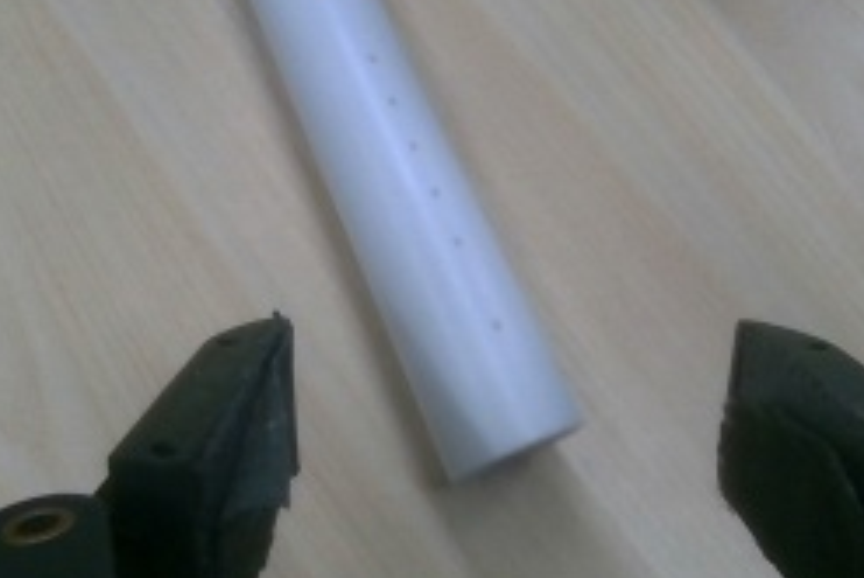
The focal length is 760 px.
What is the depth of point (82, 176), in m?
0.160
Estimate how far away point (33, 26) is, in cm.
16.9
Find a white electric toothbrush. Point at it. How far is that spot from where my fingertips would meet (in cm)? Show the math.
Where the fingertips would meet: pixel (499, 362), depth ~ 11.2 cm
White electric toothbrush: pixel (484, 376), depth ~ 13.1 cm
Ahead = object depth - fingertip depth = 13.1 - 11.2 = 1.9 cm
Right of the fingertips ~ -0.1 cm
Down from the fingertips ~ 0.3 cm
Straight-line distance = sqrt(ahead**2 + right**2 + down**2) = sqrt(1.9**2 + (-0.1)**2 + 0.3**2) = 1.9 cm
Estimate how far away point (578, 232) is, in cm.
16.4
